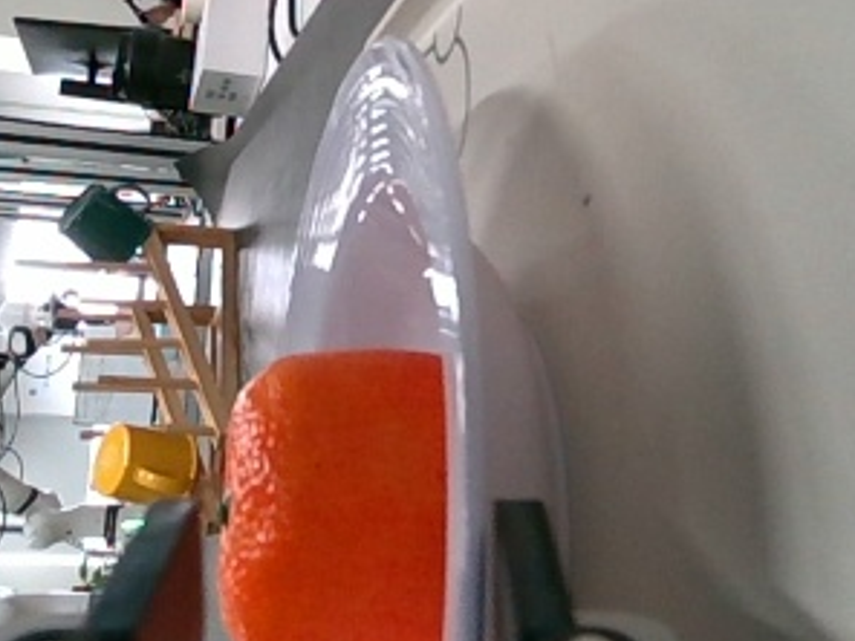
If this photo were flipped vertically, which side of the orange at <336, 460> would the yellow cup appear on, right or left? -> left
If the orange at <336, 460> were shoved sideways into the yellow cup, which side of the orange at <336, 460> would take the hit, right or left, as the camera sees it? -> left
If a depth image from this camera shows near things brighter, would the yellow cup appear darker than the orange at <336, 460>? -> yes
Which of the yellow cup or the orange at <336, 460> could a straight wire from the camera reach only using the longer length? -> the yellow cup
